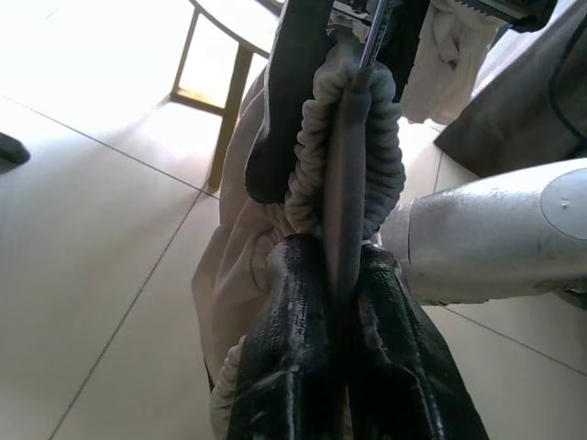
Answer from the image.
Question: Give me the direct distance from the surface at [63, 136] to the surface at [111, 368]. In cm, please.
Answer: Approximately 53 centimetres

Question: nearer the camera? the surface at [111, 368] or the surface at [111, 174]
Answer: The surface at [111, 368]

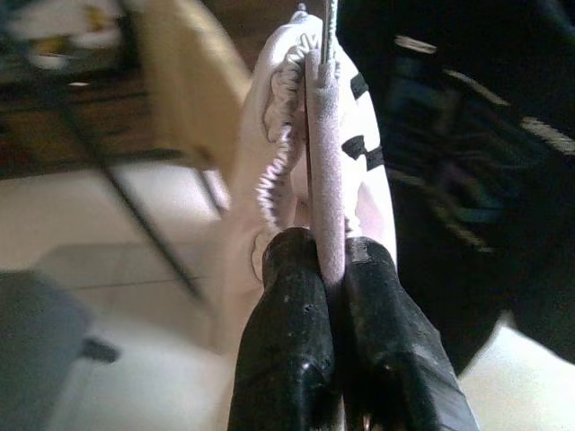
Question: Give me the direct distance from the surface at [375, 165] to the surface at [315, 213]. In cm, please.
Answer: Approximately 7 centimetres

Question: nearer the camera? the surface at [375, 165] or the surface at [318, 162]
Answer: The surface at [318, 162]

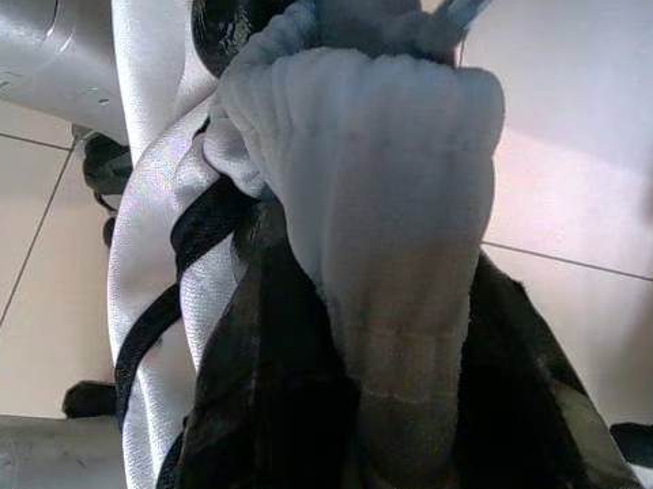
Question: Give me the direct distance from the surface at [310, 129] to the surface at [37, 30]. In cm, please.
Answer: Approximately 24 centimetres

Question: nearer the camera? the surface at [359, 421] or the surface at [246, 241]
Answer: The surface at [359, 421]

